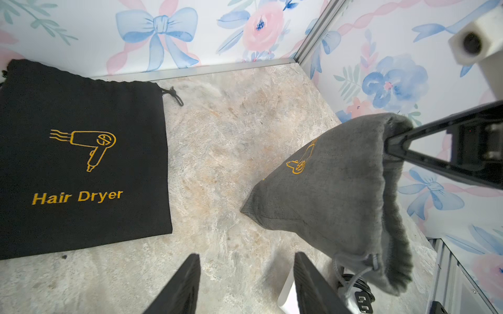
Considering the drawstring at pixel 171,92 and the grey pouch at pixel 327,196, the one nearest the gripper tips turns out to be the grey pouch.
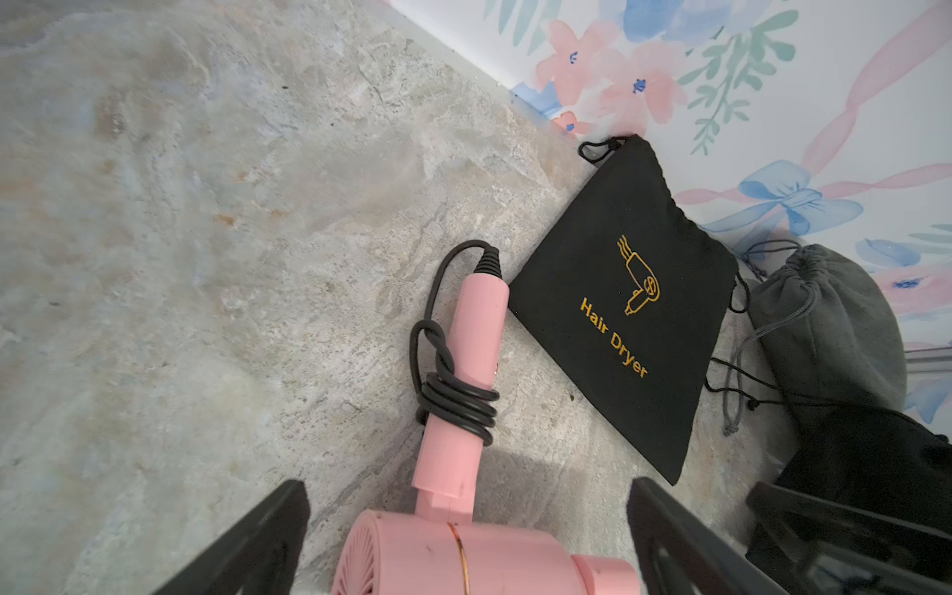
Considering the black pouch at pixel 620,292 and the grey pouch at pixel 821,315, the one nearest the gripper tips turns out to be the black pouch.
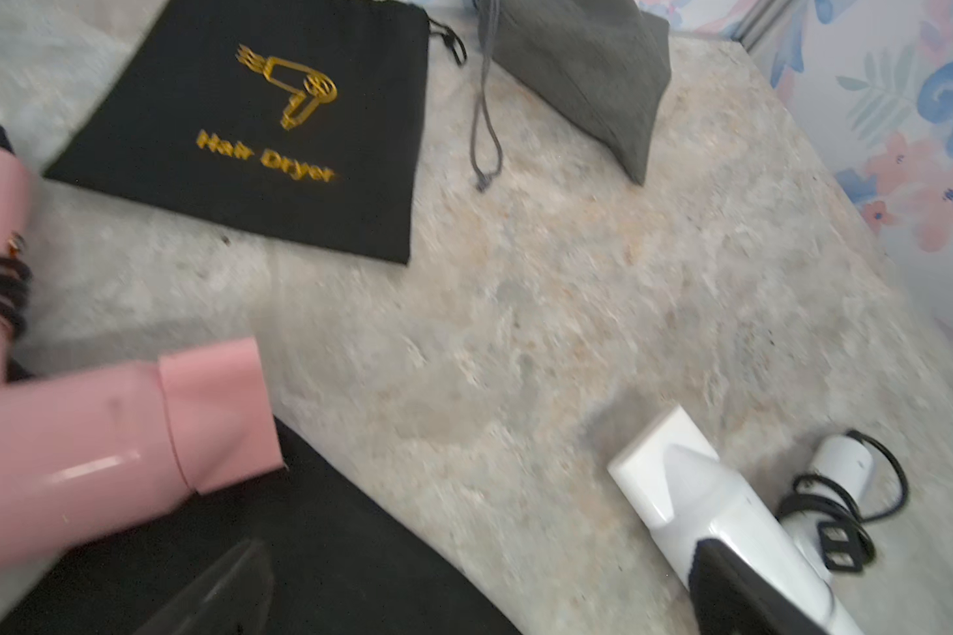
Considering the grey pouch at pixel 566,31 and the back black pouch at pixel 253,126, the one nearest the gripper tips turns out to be the back black pouch.
